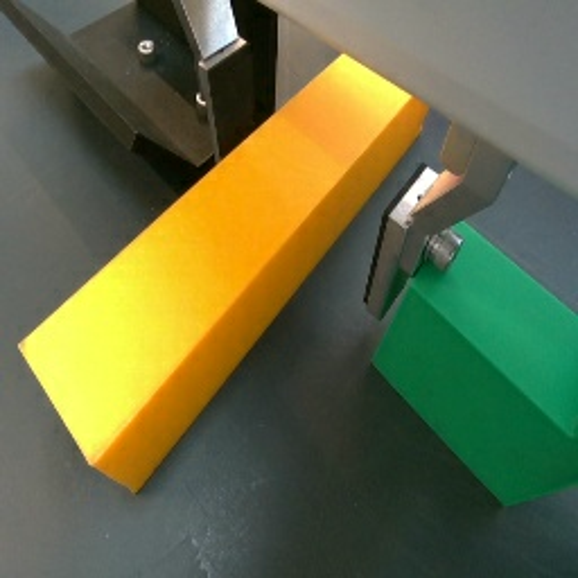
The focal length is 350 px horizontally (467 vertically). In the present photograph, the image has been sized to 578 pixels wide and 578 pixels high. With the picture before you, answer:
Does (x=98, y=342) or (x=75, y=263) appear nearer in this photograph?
(x=98, y=342)

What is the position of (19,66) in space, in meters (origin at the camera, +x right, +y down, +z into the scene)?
(-0.155, -0.098, 0.206)

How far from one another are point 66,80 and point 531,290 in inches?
7.43

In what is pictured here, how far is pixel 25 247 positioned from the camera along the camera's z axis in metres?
0.155

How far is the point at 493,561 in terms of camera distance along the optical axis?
0.116m

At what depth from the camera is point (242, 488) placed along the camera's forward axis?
12.1 cm

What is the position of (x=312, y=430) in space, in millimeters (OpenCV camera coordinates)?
(11, 39, 130)

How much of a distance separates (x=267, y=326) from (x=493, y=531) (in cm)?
9.7

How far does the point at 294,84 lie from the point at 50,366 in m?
0.176

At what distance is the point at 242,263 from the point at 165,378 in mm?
36

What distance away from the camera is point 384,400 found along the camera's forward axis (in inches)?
5.38

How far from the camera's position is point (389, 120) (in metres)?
0.148

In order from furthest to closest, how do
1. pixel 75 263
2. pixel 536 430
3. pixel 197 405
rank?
1. pixel 75 263
2. pixel 197 405
3. pixel 536 430

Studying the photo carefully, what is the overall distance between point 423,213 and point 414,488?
0.075 metres

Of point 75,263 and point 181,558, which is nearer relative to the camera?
point 181,558

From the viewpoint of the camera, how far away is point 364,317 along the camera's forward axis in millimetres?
151

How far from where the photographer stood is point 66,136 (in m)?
0.185

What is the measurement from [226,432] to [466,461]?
0.087 metres

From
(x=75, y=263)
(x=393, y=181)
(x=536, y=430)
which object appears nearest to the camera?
(x=536, y=430)

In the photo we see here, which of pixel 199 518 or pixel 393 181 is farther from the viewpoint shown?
pixel 393 181

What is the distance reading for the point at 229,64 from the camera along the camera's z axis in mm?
134

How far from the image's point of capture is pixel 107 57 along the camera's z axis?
0.670 feet

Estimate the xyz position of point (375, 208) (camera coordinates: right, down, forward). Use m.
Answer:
(0.047, -0.030, 0.177)
